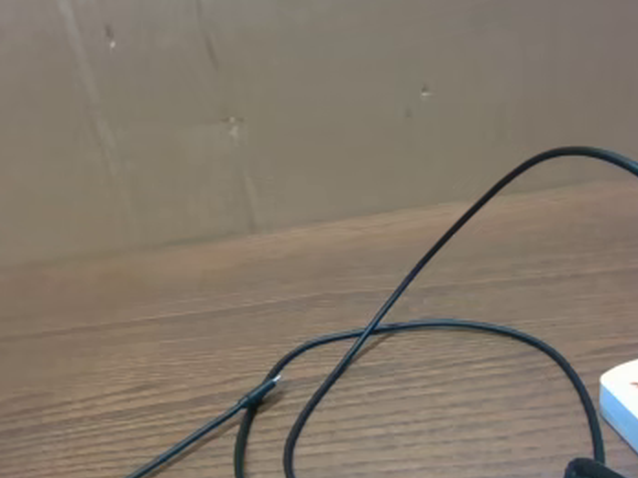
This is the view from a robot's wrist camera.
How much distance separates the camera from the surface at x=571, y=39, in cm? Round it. About 55cm.
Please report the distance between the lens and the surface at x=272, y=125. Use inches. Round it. Estimated at 24in.
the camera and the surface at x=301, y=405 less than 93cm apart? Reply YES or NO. YES.
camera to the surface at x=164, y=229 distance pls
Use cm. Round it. 66cm.
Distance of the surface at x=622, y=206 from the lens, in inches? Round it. 21in.
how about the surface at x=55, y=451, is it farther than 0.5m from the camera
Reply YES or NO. NO.
